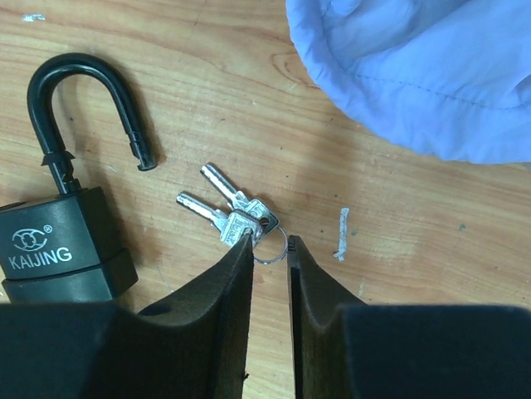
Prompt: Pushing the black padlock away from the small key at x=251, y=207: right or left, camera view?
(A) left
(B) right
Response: (A) left

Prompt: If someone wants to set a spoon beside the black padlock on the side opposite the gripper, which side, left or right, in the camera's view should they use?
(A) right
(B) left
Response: (B) left

